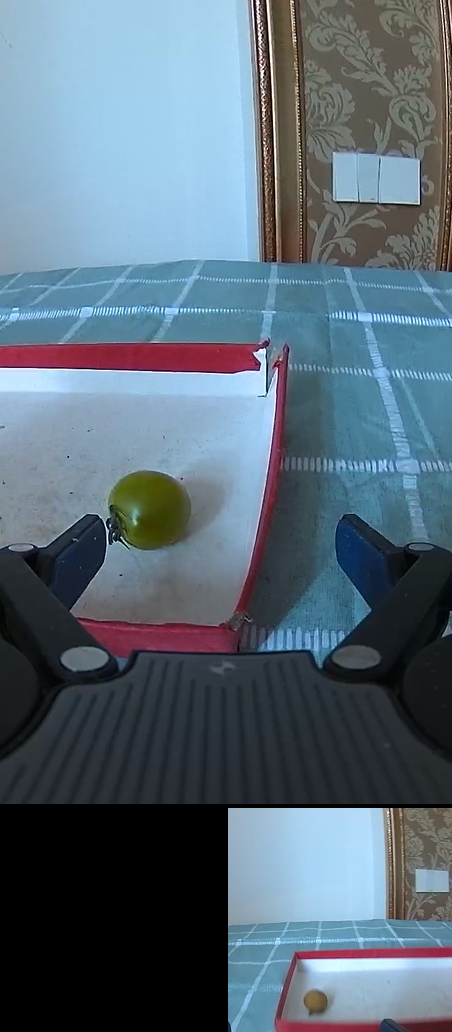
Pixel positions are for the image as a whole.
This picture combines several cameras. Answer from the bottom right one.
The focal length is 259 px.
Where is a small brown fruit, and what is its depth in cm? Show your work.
Position in the image: (315, 1001)
Edge pixels: (303, 1001), (328, 1001)
Size in pixels = 328 − 303 = 25 px
True size ≈ 3.0 cm
Depth = focal length × true size ÷ size in pixels = 259 × 3.0 ÷ 25 = 31.1 cm
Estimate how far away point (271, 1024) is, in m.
0.300
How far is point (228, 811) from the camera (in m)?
0.764
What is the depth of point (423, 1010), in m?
0.299
